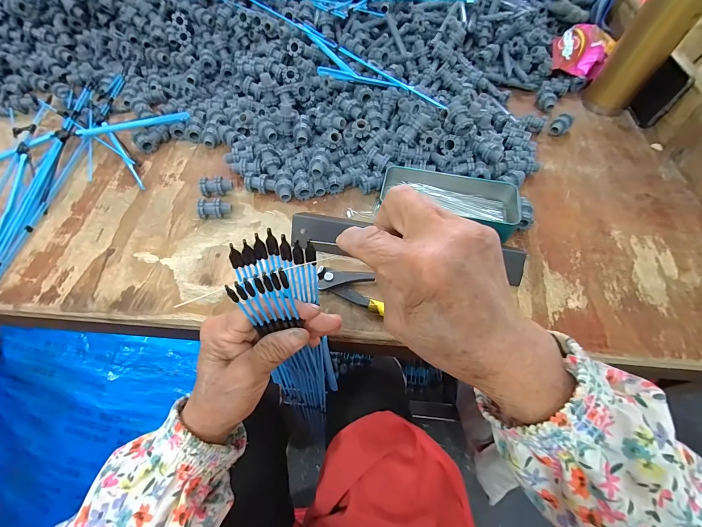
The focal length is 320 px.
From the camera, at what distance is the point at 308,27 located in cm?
49.7

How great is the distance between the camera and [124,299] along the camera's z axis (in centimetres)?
33.5

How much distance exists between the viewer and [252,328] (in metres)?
0.24

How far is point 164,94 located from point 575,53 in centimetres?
66.1

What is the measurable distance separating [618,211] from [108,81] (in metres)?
0.76

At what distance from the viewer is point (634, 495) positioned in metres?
0.16

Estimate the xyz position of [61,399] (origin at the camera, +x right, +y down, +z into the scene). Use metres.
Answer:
(-0.587, 0.275, 0.657)

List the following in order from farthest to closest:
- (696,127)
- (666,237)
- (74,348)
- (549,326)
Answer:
(74,348) > (696,127) > (666,237) > (549,326)

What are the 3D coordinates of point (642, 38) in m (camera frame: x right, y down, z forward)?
(0.391, -0.302, 0.435)

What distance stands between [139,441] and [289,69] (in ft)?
1.59

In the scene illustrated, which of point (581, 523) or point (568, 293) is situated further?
point (568, 293)

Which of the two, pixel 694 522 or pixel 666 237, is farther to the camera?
pixel 666 237

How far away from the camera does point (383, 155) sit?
0.40 m

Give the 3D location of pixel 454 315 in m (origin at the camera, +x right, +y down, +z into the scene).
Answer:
(0.049, 0.025, 0.155)

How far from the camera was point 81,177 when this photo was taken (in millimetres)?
429

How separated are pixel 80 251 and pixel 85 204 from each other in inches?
2.96

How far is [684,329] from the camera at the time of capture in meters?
0.32

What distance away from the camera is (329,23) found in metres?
0.51

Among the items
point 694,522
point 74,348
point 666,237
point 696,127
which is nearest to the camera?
point 694,522

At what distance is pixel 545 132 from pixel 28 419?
43.00 inches

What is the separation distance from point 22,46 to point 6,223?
394 millimetres

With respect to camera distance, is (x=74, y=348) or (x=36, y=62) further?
(x=74, y=348)

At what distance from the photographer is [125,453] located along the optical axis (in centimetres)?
24.8
